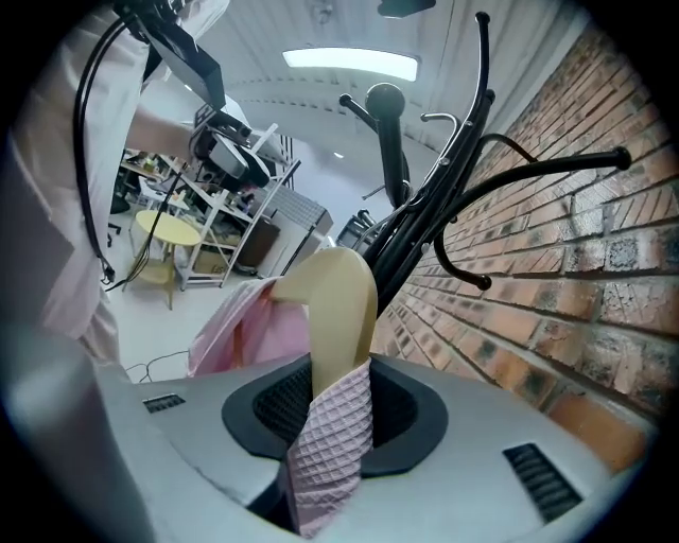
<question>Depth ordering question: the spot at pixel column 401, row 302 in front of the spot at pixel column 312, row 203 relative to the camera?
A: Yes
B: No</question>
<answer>A</answer>
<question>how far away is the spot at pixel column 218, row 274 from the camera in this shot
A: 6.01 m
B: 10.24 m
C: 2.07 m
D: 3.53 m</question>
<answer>C</answer>
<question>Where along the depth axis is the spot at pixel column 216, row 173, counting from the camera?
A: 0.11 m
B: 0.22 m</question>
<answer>B</answer>
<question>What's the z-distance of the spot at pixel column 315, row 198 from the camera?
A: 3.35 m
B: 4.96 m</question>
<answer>B</answer>
